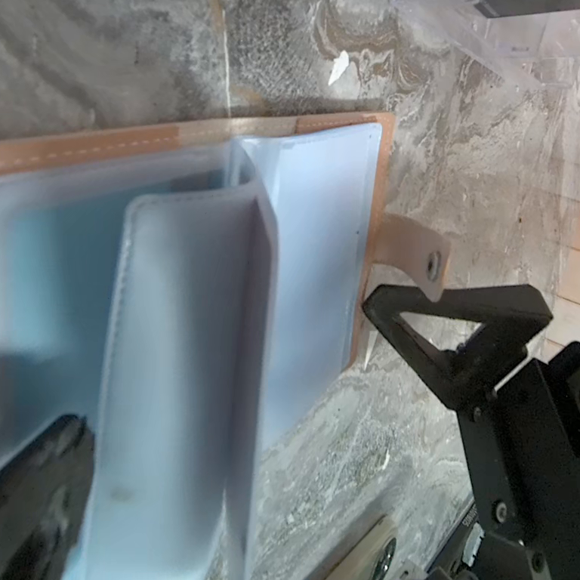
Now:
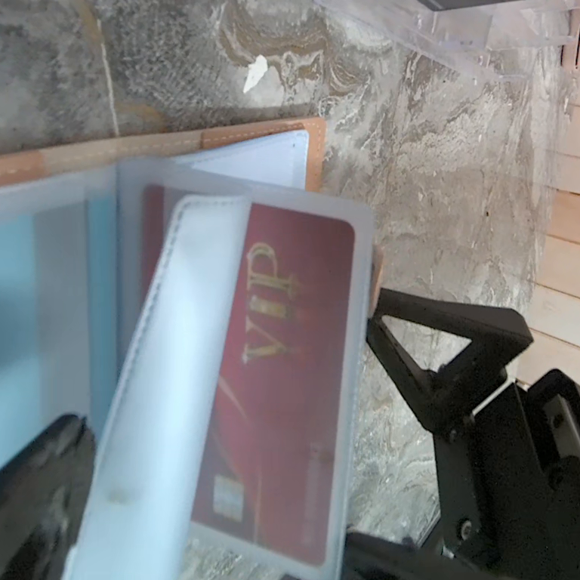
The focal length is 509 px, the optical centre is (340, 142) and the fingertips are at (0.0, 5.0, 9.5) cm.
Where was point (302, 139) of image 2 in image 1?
[376, 131]
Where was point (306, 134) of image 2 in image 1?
[380, 127]
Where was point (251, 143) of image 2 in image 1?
[336, 132]
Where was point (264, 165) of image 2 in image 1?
[345, 153]
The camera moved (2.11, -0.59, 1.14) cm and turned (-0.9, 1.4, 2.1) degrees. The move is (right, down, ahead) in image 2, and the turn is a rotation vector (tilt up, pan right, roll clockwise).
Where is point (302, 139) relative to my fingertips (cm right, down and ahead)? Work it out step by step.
Match in image 1: (376, 131)
Lens distortion: small
With the camera's turn undone = (376, 131) rotated by (0.9, -1.4, -2.1) degrees = (363, 122)
Parallax in x = 363 − 302 = 61 px
Pixels from centre = 363 − 340 = 23 px
Depth = (focal length × move right − pixels from centre × move ahead) / parallax = (509 × 2.11 − 23 × 1.14) / 61 = (1073.99 − 26.22) / 61 = 1047.77 / 61 = 17.2 cm
Right of the camera = (x − centre x) × depth / focal length = (302 − 340) × 17.2 / 509 = -1.3 cm
Down from the camera = (y − centre y) × depth / focal length = (139 − 142) × 17.2 / 509 = -0.1 cm
From the fingertips = (right, down, depth) − fingertips = (-1.3, -0.1, 17.2) − (0.0, 5.0, 9.5) = (-1.3, -5.1, 7.7) cm
Would the fingertips close on that exact spot? no
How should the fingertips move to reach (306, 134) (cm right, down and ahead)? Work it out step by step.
Match in image 1: (380, 127)
Lens distortion: small
With the camera's turn undone = (380, 127) rotated by (0.9, -1.4, -2.1) degrees = (367, 118)
Parallax in x = 367 − 306 = 61 px
Pixels from centre = 367 − 340 = 27 px
Depth = (focal length × move right − pixels from centre × move ahead) / parallax = (509 × 2.11 − 27 × 1.14) / 61 = (1073.99 − 30.78) / 61 = 1043.21 / 61 = 17.1 cm
Right of the camera = (x − centre x) × depth / focal length = (306 − 340) × 17.1 / 509 = -1.1 cm
Down from the camera = (y − centre y) × depth / focal length = (134 − 142) × 17.1 / 509 = -0.3 cm
From the fingertips = (right, down, depth) − fingertips = (-1.1, -0.3, 17.1) − (0.0, 5.0, 9.5) = (-1.1, -5.3, 7.6) cm
Would the fingertips close on that exact spot? no
